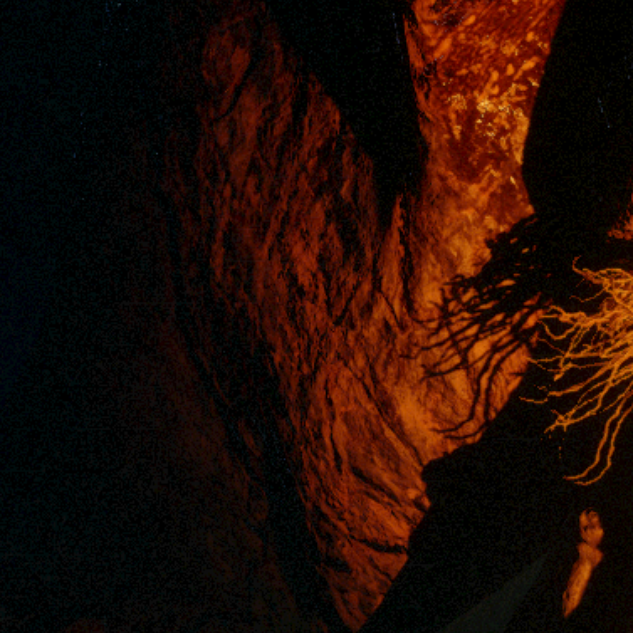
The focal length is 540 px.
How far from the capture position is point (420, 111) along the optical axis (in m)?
1.76

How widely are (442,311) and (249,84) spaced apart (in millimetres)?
1679

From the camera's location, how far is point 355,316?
256 centimetres

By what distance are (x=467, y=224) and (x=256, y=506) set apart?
2.61 meters

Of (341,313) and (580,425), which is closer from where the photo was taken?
(580,425)

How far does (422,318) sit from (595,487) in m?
0.93

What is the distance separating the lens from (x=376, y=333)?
248 cm

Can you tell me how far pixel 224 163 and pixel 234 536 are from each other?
2560 mm

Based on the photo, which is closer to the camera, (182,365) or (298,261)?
(298,261)

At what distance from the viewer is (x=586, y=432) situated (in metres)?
1.99

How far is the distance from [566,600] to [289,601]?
9.08 ft

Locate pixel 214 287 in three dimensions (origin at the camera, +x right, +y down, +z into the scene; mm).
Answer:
(-613, -190, 3376)

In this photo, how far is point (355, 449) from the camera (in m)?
2.69

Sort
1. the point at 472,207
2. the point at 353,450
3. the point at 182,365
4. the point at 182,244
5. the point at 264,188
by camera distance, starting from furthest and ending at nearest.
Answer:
the point at 182,365
the point at 182,244
the point at 264,188
the point at 353,450
the point at 472,207

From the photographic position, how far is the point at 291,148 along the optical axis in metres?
2.79

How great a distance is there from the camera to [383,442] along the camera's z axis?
2.60 m

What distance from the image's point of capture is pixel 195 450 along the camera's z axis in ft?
13.3

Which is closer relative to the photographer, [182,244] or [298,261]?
[298,261]

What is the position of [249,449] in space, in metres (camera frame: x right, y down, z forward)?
(-0.41, 0.84, 3.67)

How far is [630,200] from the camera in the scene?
52.8 inches

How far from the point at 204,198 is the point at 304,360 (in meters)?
1.21

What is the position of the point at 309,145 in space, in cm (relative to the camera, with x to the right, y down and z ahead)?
(-3, -89, 270)

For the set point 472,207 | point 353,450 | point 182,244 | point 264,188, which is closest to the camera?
point 472,207
